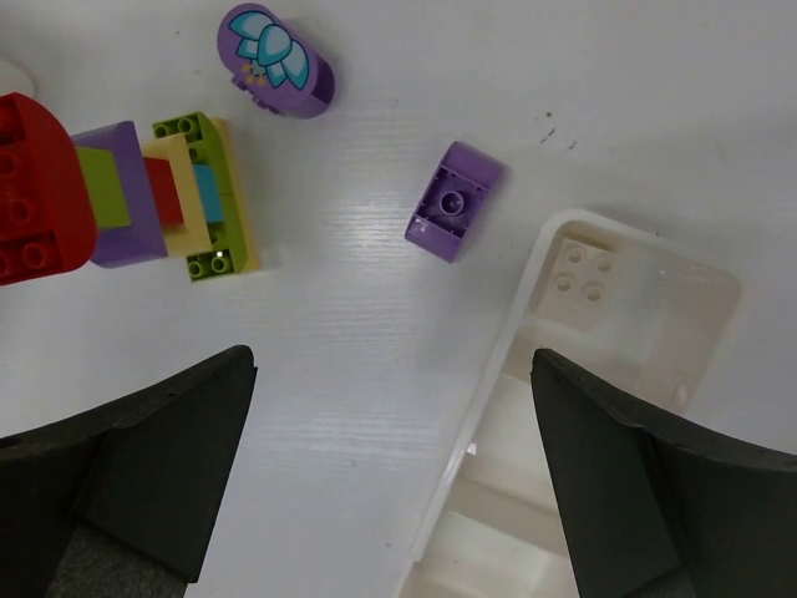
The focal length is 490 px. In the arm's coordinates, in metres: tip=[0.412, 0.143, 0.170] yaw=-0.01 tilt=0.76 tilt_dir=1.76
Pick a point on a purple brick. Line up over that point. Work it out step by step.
Purple brick: at (466, 175)
Going straight down, the gripper lands at: (448, 294)
Error right in the picture ≈ 0.011 m
Error up in the picture ≈ 0.068 m
Picture right, in the arm's axes = (cos(yaw), sin(yaw)) = (cos(-0.01), sin(-0.01)) = (1.000, -0.010)
Picture up, in the arm's axes = (-sin(yaw), cos(yaw)) = (0.010, 1.000)
Move = error right × picture right + error up × picture up = 0.011 × (1.000, -0.010) + 0.068 × (0.010, 1.000) = (0.012, 0.068) m
Goal = tip + move = (0.412, 0.143) + (0.012, 0.068) = (0.424, 0.211) m
Distance to move = √(0.012² + 0.068²) = 0.069 m
Lined up before the move (within 0.02 m)? 0.069 ≥ 0.02, so no
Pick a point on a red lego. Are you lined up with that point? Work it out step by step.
Red lego: at (47, 227)
Going straight down, the gripper lands at: (448, 294)
Error right in the picture ≈ -0.125 m
Error up in the picture ≈ 0.039 m
Picture right, in the arm's axes = (cos(yaw), sin(yaw)) = (cos(-0.01), sin(-0.01)) = (1.000, -0.010)
Picture up, in the arm's axes = (-sin(yaw), cos(yaw)) = (0.010, 1.000)
Move = error right × picture right + error up × picture up = -0.125 × (1.000, -0.010) + 0.039 × (0.010, 1.000) = (-0.125, 0.040) m
Goal = tip + move = (0.412, 0.143) + (-0.125, 0.040) = (0.287, 0.183) m
Distance to move = √((-0.125)² + 0.040²) = 0.131 m
Lined up (within 0.02 m)? 0.131 ≥ 0.02, so no
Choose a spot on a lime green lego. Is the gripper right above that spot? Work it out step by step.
Lime green lego: at (106, 193)
Going straight down, the gripper lands at: (448, 294)
Error right in the picture ≈ -0.128 m
Error up in the picture ≈ 0.053 m
Picture right, in the arm's axes = (cos(yaw), sin(yaw)) = (cos(-0.01), sin(-0.01)) = (1.000, -0.010)
Picture up, in the arm's axes = (-sin(yaw), cos(yaw)) = (0.010, 1.000)
Move = error right × picture right + error up × picture up = -0.128 × (1.000, -0.010) + 0.053 × (0.010, 1.000) = (-0.127, 0.054) m
Goal = tip + move = (0.412, 0.143) + (-0.127, 0.054) = (0.285, 0.197) m
Distance to move = √((-0.127)² + 0.054²) = 0.138 m
Lined up (within 0.02 m)? 0.138 ≥ 0.02, so no
